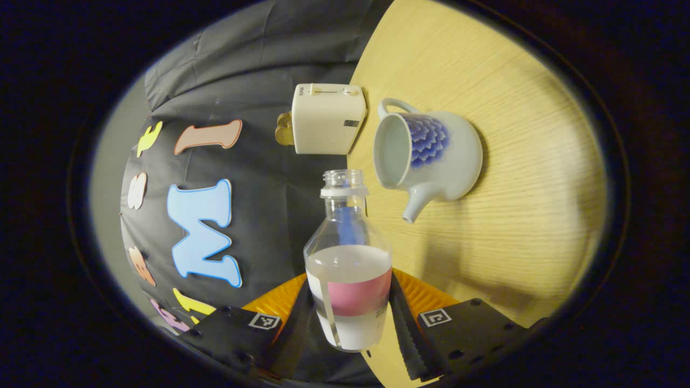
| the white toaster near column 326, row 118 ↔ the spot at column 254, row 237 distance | 16.8 inches. |
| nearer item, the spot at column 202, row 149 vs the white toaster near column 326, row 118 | The white toaster near column 326, row 118. |
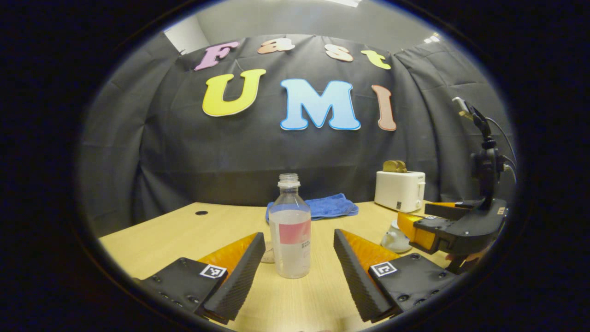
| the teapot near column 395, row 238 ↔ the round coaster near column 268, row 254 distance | 11.1 inches. |
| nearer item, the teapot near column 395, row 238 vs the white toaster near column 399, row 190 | The teapot. |
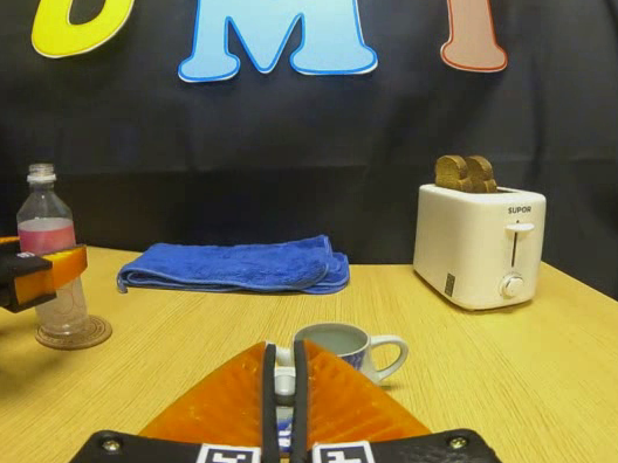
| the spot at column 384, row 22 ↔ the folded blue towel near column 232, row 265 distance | 21.4 inches. |
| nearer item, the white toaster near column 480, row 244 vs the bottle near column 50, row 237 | The bottle. |
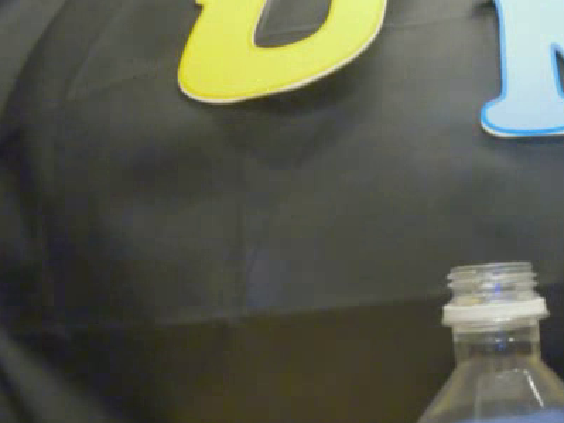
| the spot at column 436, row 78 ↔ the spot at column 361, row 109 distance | 3.9 inches. |
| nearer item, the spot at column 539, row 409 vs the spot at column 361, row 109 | The spot at column 539, row 409. |
